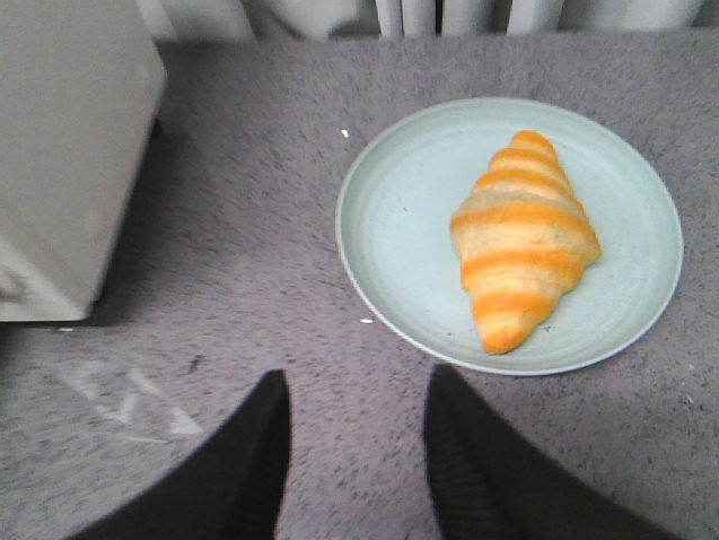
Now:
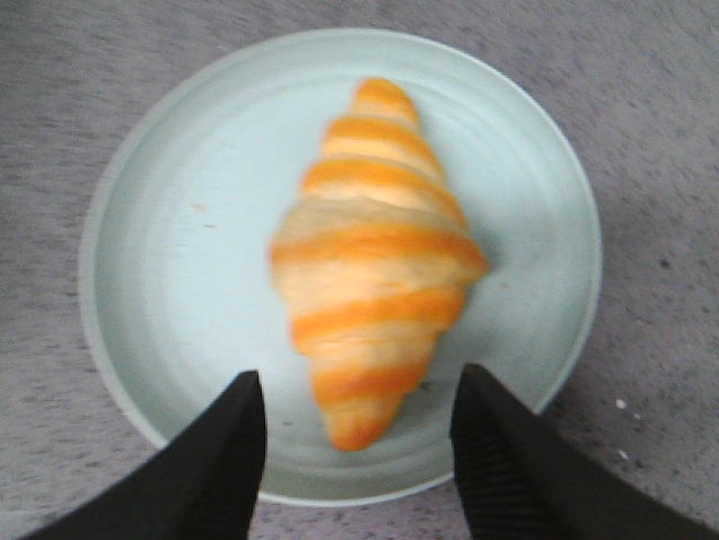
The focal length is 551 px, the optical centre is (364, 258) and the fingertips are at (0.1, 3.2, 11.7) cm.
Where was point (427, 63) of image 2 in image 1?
[563, 127]
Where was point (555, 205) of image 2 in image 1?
[651, 226]
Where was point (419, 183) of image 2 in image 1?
[559, 188]
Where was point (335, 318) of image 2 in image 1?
[498, 259]
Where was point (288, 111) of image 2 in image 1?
[462, 147]
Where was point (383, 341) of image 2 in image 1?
[529, 278]
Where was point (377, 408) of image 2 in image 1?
[520, 322]
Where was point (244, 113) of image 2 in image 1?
[433, 145]
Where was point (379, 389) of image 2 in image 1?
[523, 308]
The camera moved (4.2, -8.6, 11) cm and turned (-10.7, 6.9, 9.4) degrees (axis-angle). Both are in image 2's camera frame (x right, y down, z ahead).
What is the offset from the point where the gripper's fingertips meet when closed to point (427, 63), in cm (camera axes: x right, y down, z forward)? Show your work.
Match in image 1: (563, 127)
Lens distortion: small
With the camera's turn undone = (563, 127) rotated by (10.7, -6.9, -9.4) degrees = (469, -8)
Disparity in y = -8 - 63 = -71 px
Pixels from centre = -8 - 258 = -266 px
Depth = (focal length * move down - pixels from centre * move ahead) / disparity = (551 * (-8.6) - (-266) * 11) / (-71) = (-4738.6 - (-2926)) / (-71) = -1812.6 / (-71) = 25.5 cm
Right of the camera = (x - centre x) * depth / focal length = (427 - 364) * 25.5 / 551 = 2.9 cm
Down from the camera = (y - centre y) * depth / focal length = (63 - 258) * 25.5 / 551 = -9.0 cm
Offset = (right, down, depth) - fingertips = (2.9, -9.0, 25.5) - (0.1, 3.2, 11.7) = (2.8, -12.2, 13.8) cm
Between the fingers? no
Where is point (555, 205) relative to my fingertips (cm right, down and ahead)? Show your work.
Match in image 1: (651, 226)
Lens distortion: small
With the camera's turn undone = (651, 226) rotated by (10.7, -6.9, -9.4) degrees = (563, 84)
Disparity in y = 84 - 205 = -121 px
Pixels from centre = 84 - 258 = -174 px
Depth = (focal length * move down - pixels from centre * move ahead) / disparity = (551 * (-8.6) - (-174) * 11) / (-121) = (-4738.6 - (-1914)) / (-121) = -2824.6 / (-121) = 23.3 cm
Right of the camera = (x - centre x) * depth / focal length = (555 - 364) * 23.3 / 551 = 8.1 cm
Down from the camera = (y - centre y) * depth / focal length = (205 - 258) * 23.3 / 551 = -2.2 cm
Offset = (right, down, depth) - fingertips = (8.1, -2.2, 23.3) - (0.1, 3.2, 11.7) = (8.0, -5.4, 11.6) cm
Between the fingers? no
